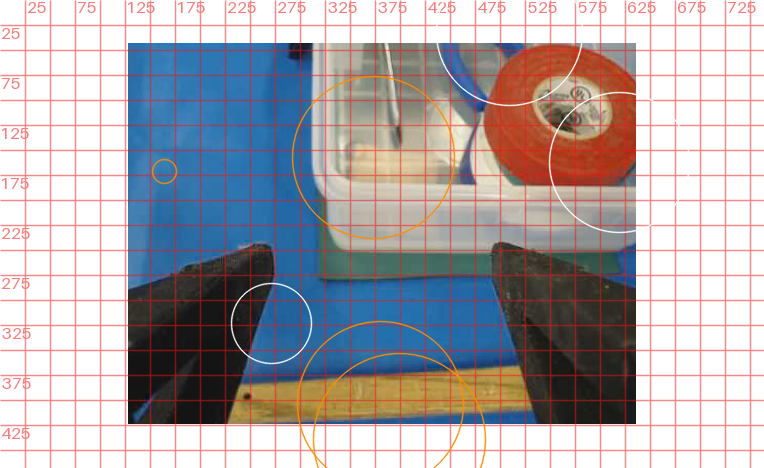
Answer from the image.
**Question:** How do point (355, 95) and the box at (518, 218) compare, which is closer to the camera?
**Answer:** the box at (518, 218)

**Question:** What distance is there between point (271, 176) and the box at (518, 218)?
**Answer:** 13.9 centimetres

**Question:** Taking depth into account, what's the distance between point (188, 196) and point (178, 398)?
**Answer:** 25.8 centimetres

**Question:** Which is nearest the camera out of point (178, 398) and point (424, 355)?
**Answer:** point (178, 398)

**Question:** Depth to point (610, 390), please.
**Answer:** 9.6 centimetres

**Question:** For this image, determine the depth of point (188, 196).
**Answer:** 36.5 centimetres

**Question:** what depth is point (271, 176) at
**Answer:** 37.5 centimetres

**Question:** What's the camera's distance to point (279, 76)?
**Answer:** 40.6 centimetres

